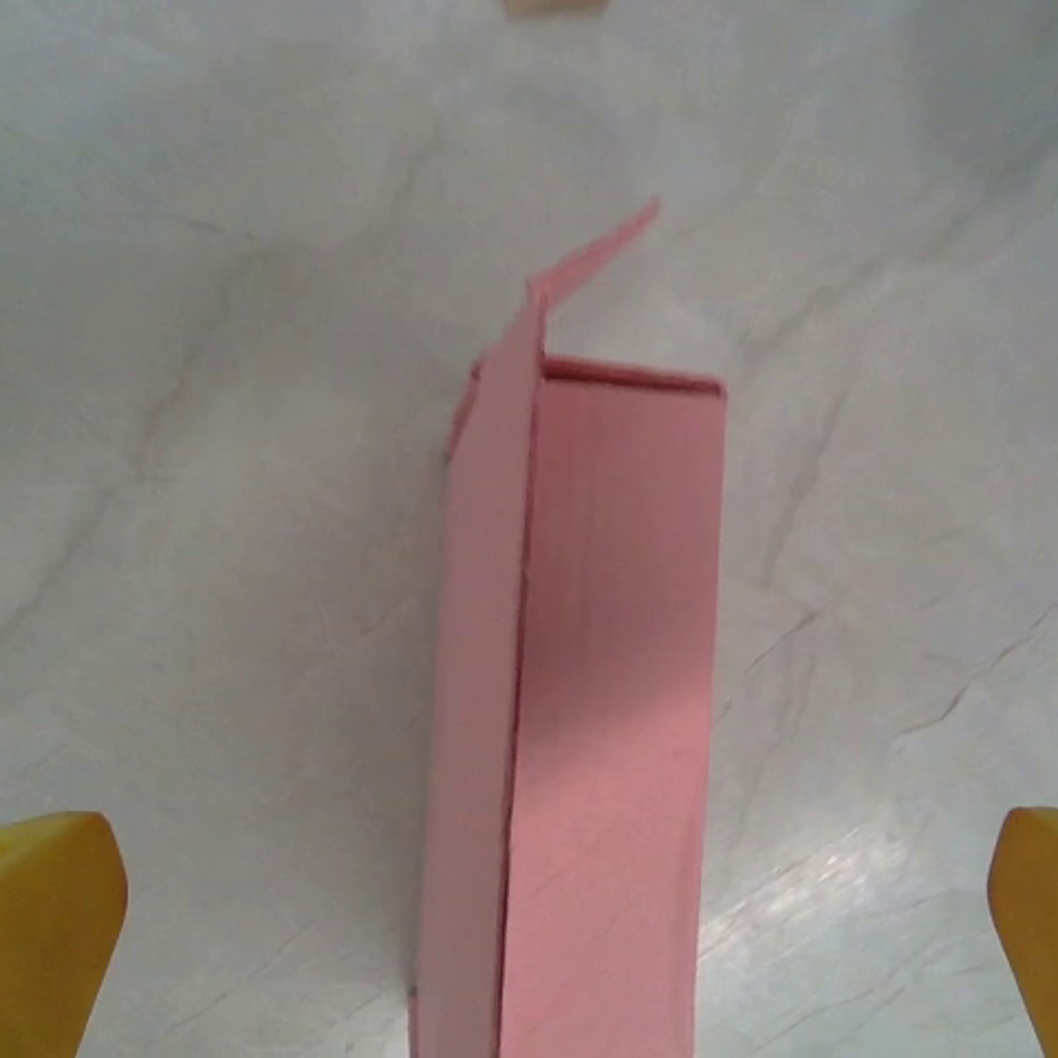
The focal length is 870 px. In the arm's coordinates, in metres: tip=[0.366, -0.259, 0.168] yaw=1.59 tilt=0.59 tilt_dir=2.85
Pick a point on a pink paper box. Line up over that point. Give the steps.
Pink paper box: pixel (576, 638)
Going straight down, the gripper lands at: (501, 789)
Error right in the picture ≈ 0.012 m
Error up in the picture ≈ 0.023 m
Picture right, in the arm's axes = (cos(yaw), sin(yaw)) = (cos(1.59), sin(1.59)) = (-0.019, 1.000)
Picture up, in the arm's axes = (-sin(yaw), cos(yaw)) = (-1.000, -0.019)
Move = error right × picture right + error up × picture up = 0.012 × (-0.019, 1.000) + 0.023 × (-1.000, -0.019) = (-0.023, 0.012) m
New position = tip + move = (0.366, -0.259) + (-0.023, 0.012) = (0.343, -0.247) m
Length of the move = √((-0.023)² + 0.012²) = 0.026 m
Lined up before moving (within 0.02 m)? 0.026 ≥ 0.02, so no
